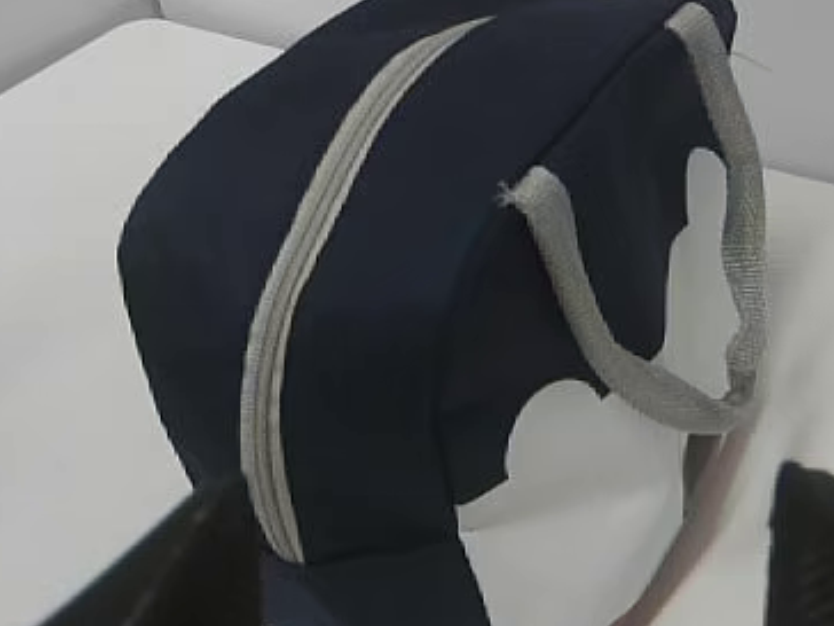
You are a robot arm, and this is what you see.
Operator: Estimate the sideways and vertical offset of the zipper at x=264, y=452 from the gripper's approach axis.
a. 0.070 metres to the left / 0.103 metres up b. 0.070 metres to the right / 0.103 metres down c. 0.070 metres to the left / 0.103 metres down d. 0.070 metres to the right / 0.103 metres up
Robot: c. 0.070 metres to the left / 0.103 metres down
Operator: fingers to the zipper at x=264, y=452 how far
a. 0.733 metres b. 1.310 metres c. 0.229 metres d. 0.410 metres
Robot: c. 0.229 metres
